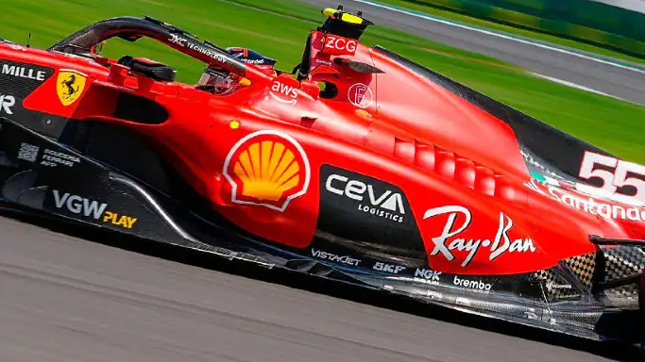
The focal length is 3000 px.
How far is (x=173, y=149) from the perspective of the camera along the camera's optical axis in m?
12.6

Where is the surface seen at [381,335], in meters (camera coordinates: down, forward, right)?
(0.61, 11.97, 0.24)

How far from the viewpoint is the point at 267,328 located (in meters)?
11.2

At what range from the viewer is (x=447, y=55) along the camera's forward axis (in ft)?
118

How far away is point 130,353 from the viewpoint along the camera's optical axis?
961 centimetres

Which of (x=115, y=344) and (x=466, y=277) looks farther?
(x=466, y=277)

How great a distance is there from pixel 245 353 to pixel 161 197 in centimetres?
234

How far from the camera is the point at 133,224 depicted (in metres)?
12.4

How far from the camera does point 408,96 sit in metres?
13.5

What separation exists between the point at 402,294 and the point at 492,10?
3493cm

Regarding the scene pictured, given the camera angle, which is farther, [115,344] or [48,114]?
[48,114]

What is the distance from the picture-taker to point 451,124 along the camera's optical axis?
44.6 ft

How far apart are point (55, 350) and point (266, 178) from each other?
3374 mm

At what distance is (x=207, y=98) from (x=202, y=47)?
42cm

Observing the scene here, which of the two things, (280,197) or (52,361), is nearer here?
(52,361)

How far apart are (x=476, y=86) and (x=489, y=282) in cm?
1919

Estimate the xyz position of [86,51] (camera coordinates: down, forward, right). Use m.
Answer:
(-0.58, 13.40, -1.06)

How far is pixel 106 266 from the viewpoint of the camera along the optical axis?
1192 cm

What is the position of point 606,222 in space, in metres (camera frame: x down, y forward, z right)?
(0.19, 13.64, 1.29)

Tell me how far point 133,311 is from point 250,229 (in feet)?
6.85

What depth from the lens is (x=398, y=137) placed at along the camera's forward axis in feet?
43.5
